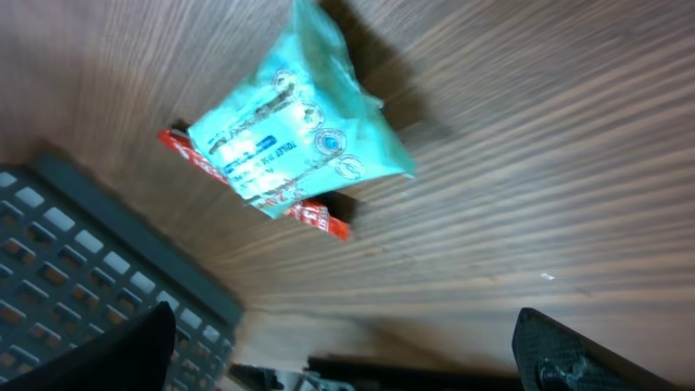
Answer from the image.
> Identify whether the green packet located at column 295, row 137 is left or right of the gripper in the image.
left
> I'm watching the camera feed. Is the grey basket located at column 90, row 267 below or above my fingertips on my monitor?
above
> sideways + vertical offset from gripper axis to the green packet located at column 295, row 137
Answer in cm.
left 2.3 cm and up 2.8 cm
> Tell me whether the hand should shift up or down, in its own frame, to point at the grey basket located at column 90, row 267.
down
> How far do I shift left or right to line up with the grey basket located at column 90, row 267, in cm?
left 27.3 cm
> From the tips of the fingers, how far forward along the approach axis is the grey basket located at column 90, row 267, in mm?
about 233 mm
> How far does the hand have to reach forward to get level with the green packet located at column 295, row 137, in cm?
about 8.7 cm
